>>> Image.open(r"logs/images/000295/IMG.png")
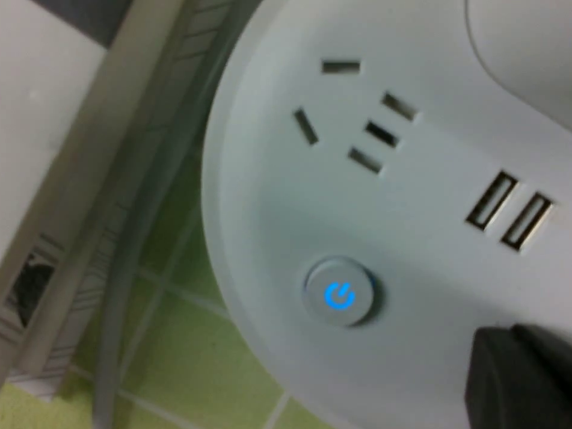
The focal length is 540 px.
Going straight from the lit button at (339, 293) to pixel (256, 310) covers 0.8 inches.
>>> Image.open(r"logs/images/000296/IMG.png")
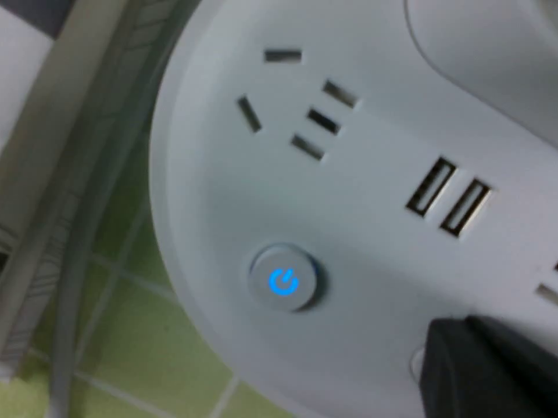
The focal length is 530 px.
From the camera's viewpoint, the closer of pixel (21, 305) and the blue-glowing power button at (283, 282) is the blue-glowing power button at (283, 282).
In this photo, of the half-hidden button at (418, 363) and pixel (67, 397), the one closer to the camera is the half-hidden button at (418, 363).
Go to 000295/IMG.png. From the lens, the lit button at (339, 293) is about 4.7 inches away.
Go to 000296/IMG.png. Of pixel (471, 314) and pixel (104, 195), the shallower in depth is pixel (471, 314).
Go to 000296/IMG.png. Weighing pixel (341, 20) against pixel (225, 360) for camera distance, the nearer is pixel (341, 20).
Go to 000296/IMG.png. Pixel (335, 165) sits 4.5 inches from the camera.
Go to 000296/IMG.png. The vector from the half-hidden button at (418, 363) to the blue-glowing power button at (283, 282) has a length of 1.5 inches.
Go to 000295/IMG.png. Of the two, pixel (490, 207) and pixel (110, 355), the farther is pixel (110, 355).
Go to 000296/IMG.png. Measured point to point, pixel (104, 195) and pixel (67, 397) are 2.7 inches apart.
